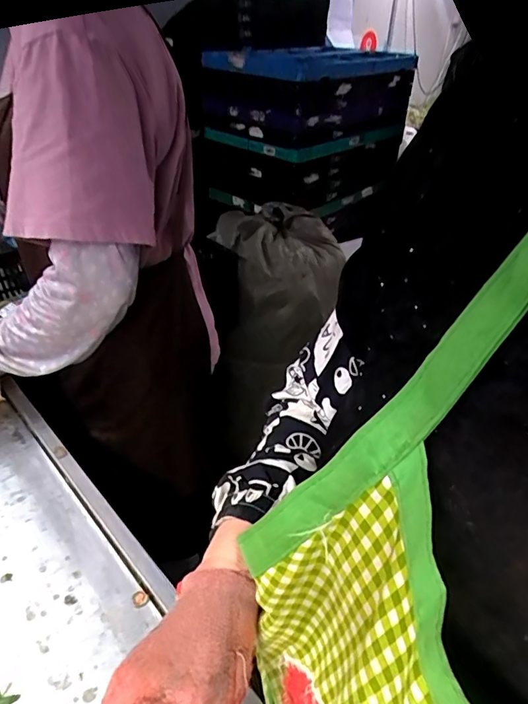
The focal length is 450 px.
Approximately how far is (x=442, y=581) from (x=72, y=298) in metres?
0.47

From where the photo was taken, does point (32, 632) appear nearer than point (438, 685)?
No

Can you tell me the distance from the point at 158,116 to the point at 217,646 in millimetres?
535

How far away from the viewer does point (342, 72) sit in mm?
1249

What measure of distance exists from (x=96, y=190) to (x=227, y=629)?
1.364 feet

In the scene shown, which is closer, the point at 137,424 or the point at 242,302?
the point at 137,424

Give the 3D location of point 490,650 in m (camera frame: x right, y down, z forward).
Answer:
(0.081, 0.107, 0.161)

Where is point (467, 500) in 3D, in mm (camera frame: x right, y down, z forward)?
(82, 60, 181)

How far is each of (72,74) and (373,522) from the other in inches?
19.16

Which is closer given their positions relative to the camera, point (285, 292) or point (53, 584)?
point (53, 584)

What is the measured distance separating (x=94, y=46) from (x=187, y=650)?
0.51m

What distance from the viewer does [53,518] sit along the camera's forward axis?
21.31 inches

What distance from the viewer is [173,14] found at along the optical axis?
1.09 m

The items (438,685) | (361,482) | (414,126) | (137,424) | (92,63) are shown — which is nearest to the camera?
(438,685)

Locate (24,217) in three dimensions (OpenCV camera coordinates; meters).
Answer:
(-0.248, -0.139, 0.466)

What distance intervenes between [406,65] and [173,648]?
1.62 metres

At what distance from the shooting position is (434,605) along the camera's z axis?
0.499 ft

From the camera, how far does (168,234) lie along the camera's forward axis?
0.63 metres

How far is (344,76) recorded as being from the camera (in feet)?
4.08

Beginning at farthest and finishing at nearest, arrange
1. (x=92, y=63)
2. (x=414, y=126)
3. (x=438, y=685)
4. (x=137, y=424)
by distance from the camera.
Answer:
(x=414, y=126) > (x=137, y=424) > (x=92, y=63) > (x=438, y=685)

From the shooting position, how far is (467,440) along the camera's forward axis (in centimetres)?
18.3

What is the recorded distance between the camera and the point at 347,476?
0.21m

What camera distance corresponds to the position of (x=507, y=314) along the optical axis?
0.17 meters
